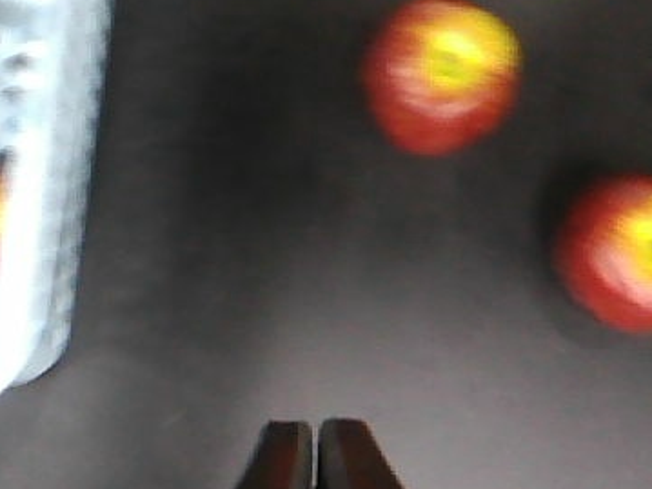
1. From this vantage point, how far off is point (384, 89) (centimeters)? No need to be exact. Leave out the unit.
43
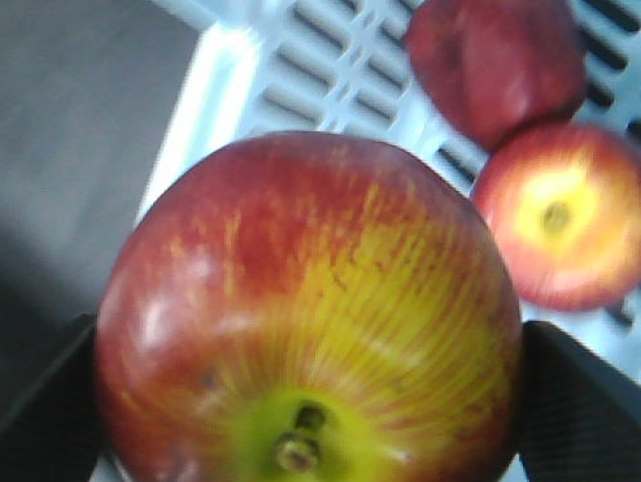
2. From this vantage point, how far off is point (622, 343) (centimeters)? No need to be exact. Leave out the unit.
30
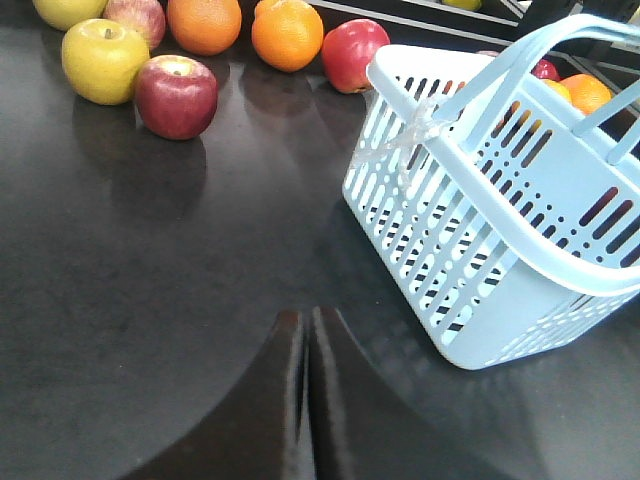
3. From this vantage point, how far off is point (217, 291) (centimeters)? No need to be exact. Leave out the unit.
39
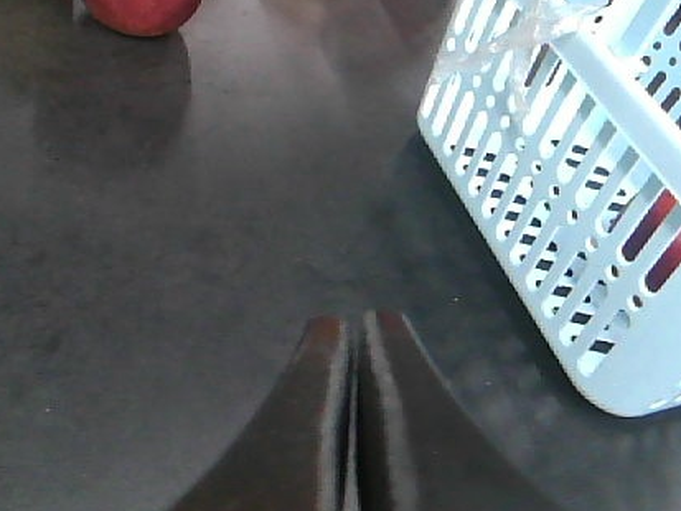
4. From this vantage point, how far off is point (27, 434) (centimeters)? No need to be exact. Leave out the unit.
32
